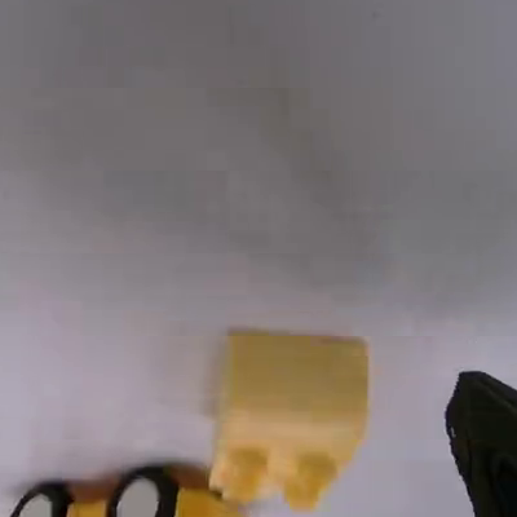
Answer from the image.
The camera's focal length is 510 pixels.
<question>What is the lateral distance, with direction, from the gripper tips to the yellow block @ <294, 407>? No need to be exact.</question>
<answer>2cm to the right</answer>
